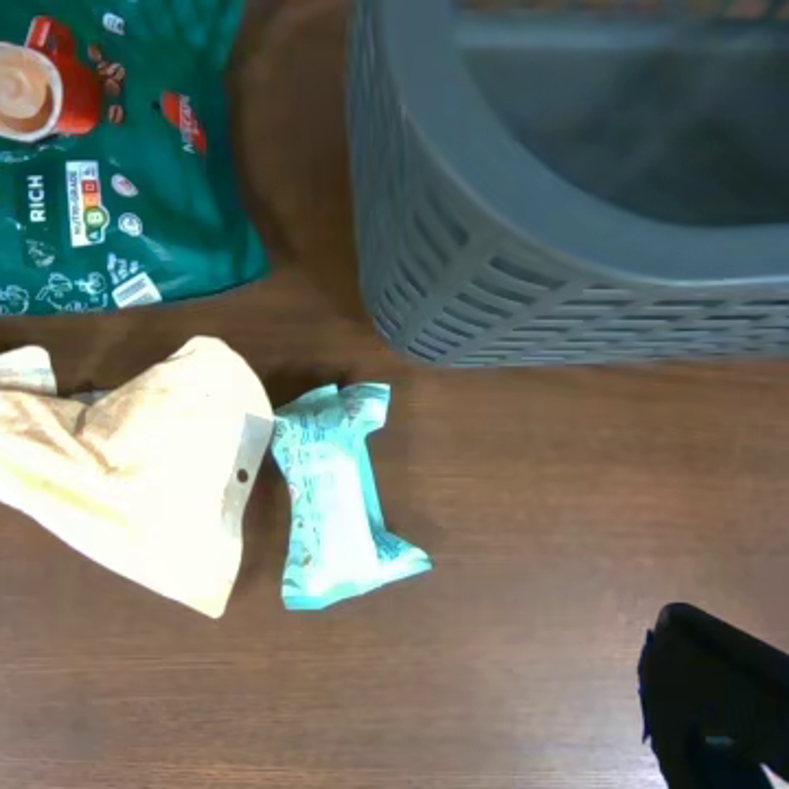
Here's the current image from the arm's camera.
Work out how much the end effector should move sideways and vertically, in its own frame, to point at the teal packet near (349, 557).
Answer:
The alignment correction needed for the teal packet near (349, 557) in gripper coordinates is 23 millimetres right and 170 millimetres down.
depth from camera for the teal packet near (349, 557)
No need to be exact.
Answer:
It's 377 millimetres away.
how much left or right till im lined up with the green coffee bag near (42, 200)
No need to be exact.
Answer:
134 millimetres left to line up with the green coffee bag.
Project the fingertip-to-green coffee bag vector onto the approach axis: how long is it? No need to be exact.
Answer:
Around 297 millimetres to go.
